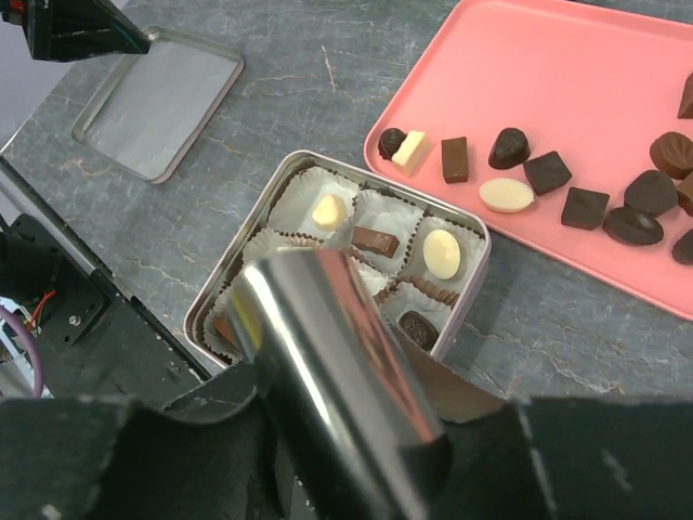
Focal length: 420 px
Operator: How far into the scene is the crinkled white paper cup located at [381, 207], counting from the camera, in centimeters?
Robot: about 35.1 centimeters
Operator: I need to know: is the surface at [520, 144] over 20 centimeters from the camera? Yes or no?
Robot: yes
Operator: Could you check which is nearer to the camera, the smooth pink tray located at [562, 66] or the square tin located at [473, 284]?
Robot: the square tin
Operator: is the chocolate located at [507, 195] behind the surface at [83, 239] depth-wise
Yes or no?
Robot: no
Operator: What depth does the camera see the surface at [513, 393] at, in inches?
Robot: about 11.7 inches
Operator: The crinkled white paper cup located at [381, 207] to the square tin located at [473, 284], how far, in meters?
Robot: about 0.106 meters
